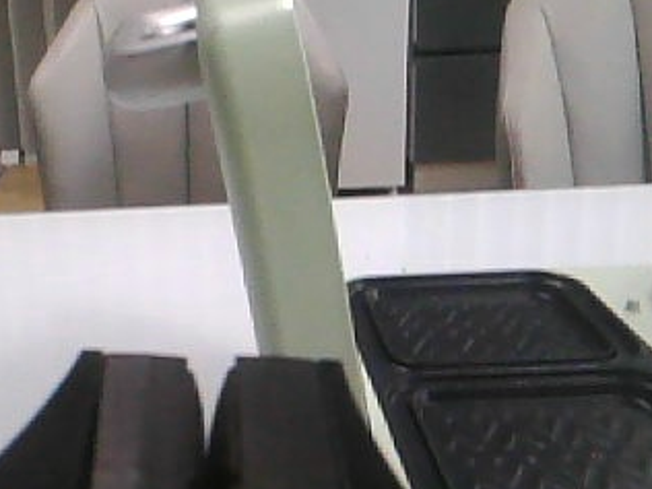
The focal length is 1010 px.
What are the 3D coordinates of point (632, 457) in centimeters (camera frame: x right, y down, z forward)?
(12.3, 8.6, 43.4)

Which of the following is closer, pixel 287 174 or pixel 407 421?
pixel 287 174

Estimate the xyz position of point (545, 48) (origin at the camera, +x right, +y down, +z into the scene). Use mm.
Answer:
(293, -264, 1394)

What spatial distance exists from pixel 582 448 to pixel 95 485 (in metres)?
0.377

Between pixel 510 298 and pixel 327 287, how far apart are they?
27.8cm

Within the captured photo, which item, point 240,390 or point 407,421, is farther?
point 407,421

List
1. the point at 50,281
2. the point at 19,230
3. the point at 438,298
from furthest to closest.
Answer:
the point at 19,230 > the point at 50,281 > the point at 438,298

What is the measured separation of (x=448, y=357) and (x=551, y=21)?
0.993m

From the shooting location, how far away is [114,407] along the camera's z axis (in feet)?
0.334

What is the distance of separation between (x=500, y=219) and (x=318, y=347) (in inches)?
23.49

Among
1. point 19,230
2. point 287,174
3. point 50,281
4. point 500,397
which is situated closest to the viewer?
point 287,174

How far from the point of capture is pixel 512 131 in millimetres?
1334

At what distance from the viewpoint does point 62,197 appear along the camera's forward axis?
155.5cm

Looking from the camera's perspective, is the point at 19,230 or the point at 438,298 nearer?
the point at 438,298

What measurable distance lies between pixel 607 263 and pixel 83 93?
0.980 metres

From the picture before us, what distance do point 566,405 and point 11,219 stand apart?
0.610 metres

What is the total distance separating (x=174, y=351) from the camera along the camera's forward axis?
65.8cm

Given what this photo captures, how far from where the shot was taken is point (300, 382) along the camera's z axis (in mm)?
107

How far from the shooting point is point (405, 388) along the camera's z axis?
0.481 m

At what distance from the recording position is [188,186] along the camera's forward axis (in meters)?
1.680

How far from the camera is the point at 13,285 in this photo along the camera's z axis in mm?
765

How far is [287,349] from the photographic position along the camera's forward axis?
1.103ft

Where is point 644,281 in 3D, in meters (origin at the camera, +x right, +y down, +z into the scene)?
(0.178, 0.020, 0.599)
